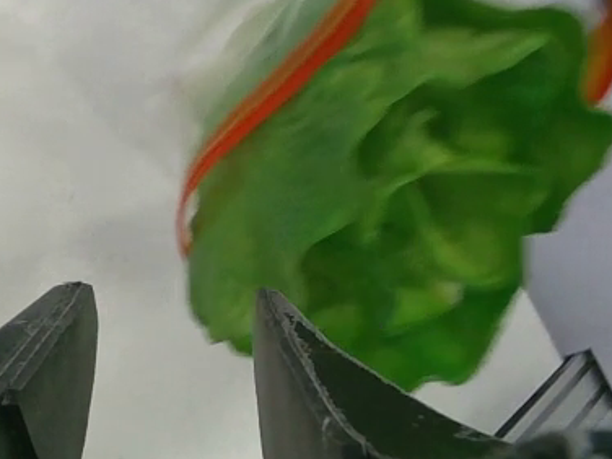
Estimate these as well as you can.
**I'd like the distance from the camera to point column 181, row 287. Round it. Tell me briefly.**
Maybe 19 inches.

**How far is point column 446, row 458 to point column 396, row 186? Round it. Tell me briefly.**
Straight line: 5 inches.

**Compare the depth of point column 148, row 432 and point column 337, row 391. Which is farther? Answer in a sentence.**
Point column 148, row 432 is the more distant one.

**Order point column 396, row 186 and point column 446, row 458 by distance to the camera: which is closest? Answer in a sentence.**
Point column 446, row 458 is nearer the lens.

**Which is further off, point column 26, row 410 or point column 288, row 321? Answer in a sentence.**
The farther one is point column 288, row 321.

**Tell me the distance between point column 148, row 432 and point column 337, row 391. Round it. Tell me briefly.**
Around 14 inches.

